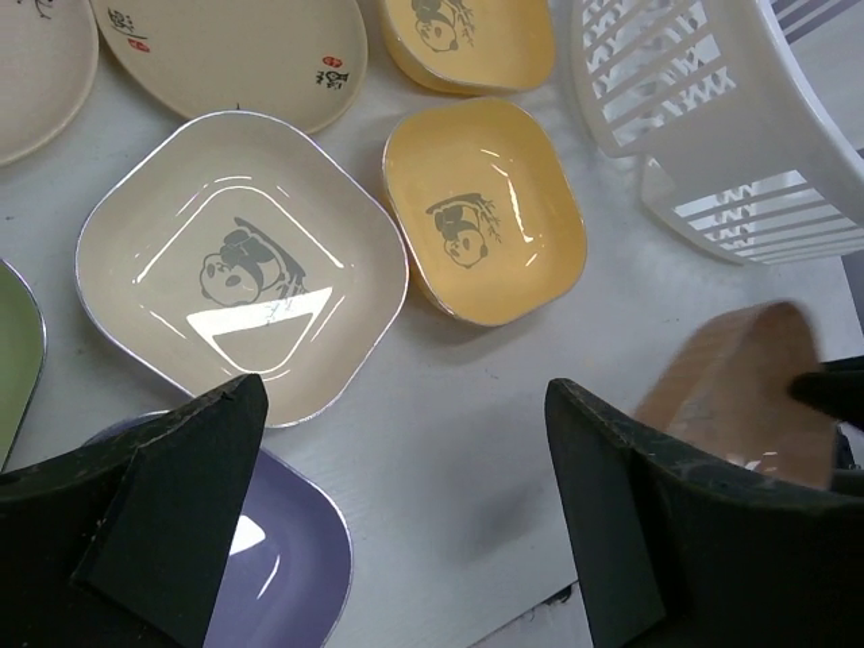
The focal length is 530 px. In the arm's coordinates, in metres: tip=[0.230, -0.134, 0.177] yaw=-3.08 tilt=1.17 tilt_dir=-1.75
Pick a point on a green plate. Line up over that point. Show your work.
Green plate: pixel (22, 327)
Spot straight below the gripper: (264, 415)
Gap right in the picture ≈ -0.111 m
Gap up in the picture ≈ 0.033 m
Picture right, in the arm's axes = (cos(yaw), sin(yaw)) = (cos(-3.08), sin(-3.08)) = (-0.998, -0.062)
Picture up, in the arm's axes = (-sin(yaw), cos(yaw)) = (0.062, -0.998)
Move = gap right * picture right + gap up * picture up = -0.111 * (-0.998, -0.062) + 0.033 * (0.062, -0.998) = (0.113, -0.026) m
New position = tip + move = (0.230, -0.134) + (0.113, -0.026) = (0.343, -0.160) m
Length of the move = sqrt(0.113^2 + (-0.026)^2) = 0.116 m
Lined up already (within 0.02 m)? 0.116 >= 0.02, so no
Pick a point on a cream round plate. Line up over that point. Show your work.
Cream round plate: pixel (286, 60)
Spot straight below the gripper: (264, 415)
Gap right in the picture ≈ -0.006 m (measured in the arm's xy plane; from this camera angle, the point appears right of the landing spot)
Gap up in the picture ≈ 0.213 m
Picture right, in the arm's axes = (cos(yaw), sin(yaw)) = (cos(-3.08), sin(-3.08)) = (-0.998, -0.062)
Picture up, in the arm's axes = (-sin(yaw), cos(yaw)) = (0.062, -0.998)
Move = gap right * picture right + gap up * picture up = -0.006 * (-0.998, -0.062) + 0.213 * (0.062, -0.998) = (0.019, -0.212) m
New position = tip + move = (0.230, -0.134) + (0.019, -0.212) = (0.249, -0.346) m
Length of the move = sqrt(0.019^2 + (-0.212)^2) = 0.213 m
Lined up already (within 0.02 m)? 0.213 >= 0.02, so no
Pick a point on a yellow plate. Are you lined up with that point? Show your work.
Yellow plate: pixel (488, 215)
Spot straight below the gripper: (264, 415)
Gap right in the picture ≈ 0.145 m
Gap up in the picture ≈ 0.146 m
Picture right, in the arm's axes = (cos(yaw), sin(yaw)) = (cos(-3.08), sin(-3.08)) = (-0.998, -0.062)
Picture up, in the arm's axes = (-sin(yaw), cos(yaw)) = (0.062, -0.998)
Move = gap right * picture right + gap up * picture up = 0.145 * (-0.998, -0.062) + 0.146 * (0.062, -0.998) = (-0.136, -0.155) m
New position = tip + move = (0.230, -0.134) + (-0.136, -0.155) = (0.094, -0.289) m
Length of the move = sqrt((-0.136)^2 + (-0.155)^2) = 0.206 m
Lined up (within 0.02 m)? 0.206 >= 0.02, so no
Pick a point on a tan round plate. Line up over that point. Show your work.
Tan round plate: pixel (49, 39)
Spot straight below the gripper: (264, 415)
Gap right in the picture ≈ -0.121 m
Gap up in the picture ≈ 0.179 m
Picture right, in the arm's axes = (cos(yaw), sin(yaw)) = (cos(-3.08), sin(-3.08)) = (-0.998, -0.062)
Picture up, in the arm's axes = (-sin(yaw), cos(yaw)) = (0.062, -0.998)
Move = gap right * picture right + gap up * picture up = -0.121 * (-0.998, -0.062) + 0.179 * (0.062, -0.998) = (0.132, -0.171) m
New position = tip + move = (0.230, -0.134) + (0.132, -0.171) = (0.362, -0.305) m
Length of the move = sqrt(0.132^2 + (-0.171)^2) = 0.216 m
Lined up already (within 0.02 m)? 0.216 >= 0.02, so no
